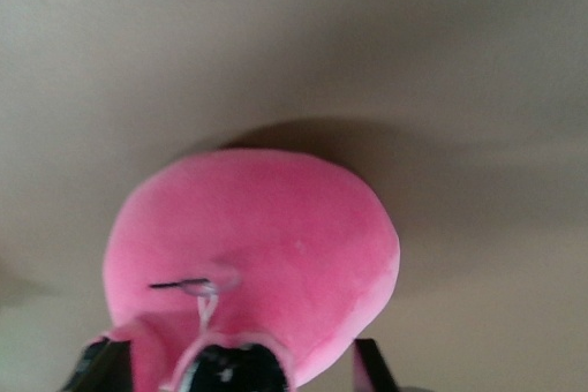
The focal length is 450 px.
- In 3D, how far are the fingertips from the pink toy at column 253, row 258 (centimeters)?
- 5.2 cm
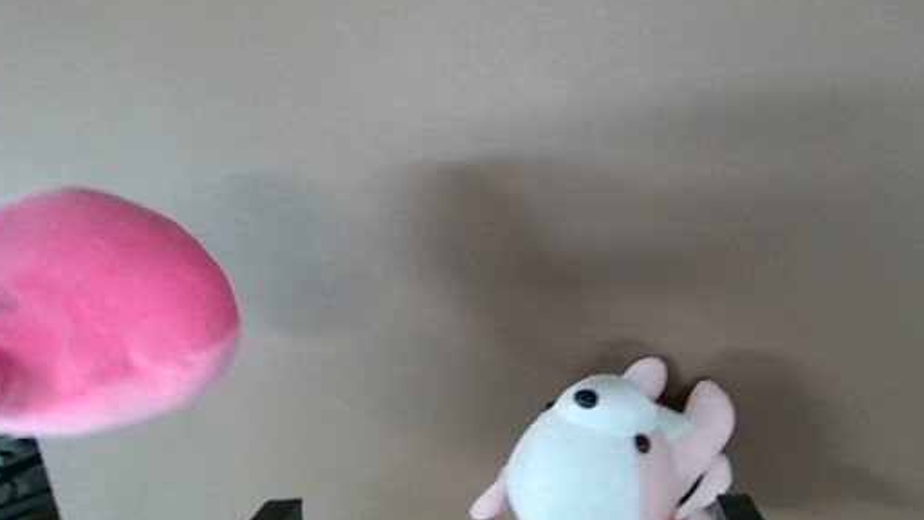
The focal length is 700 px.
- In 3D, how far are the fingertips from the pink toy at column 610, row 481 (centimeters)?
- 23.8 cm
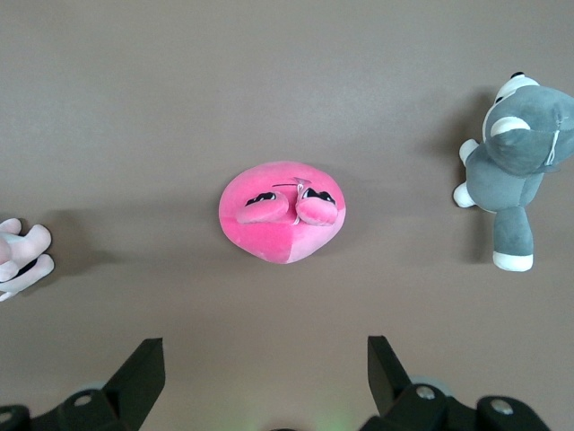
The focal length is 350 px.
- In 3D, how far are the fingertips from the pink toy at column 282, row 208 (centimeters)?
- 26.1 cm
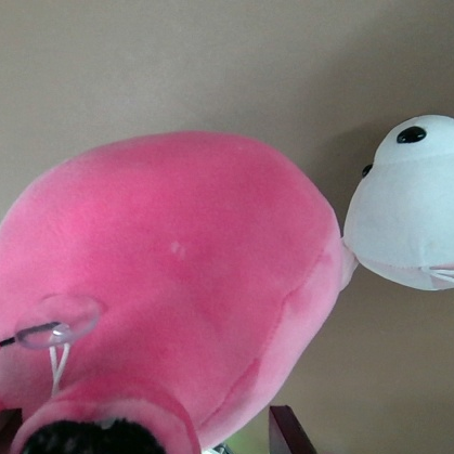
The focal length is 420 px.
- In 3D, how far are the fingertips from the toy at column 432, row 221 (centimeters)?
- 19.8 cm
